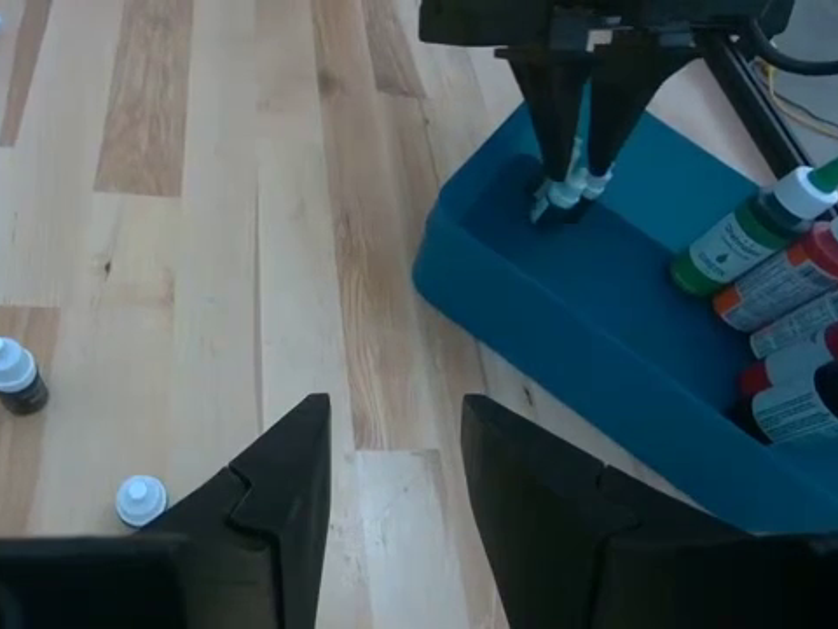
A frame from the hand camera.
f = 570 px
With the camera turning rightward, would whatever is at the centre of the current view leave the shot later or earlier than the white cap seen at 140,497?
Later.
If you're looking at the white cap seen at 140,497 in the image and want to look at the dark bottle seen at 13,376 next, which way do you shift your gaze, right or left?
Left.
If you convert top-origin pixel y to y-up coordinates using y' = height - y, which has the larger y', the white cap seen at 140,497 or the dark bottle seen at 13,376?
The dark bottle.
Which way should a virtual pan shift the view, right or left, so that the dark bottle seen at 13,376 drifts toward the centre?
Left.
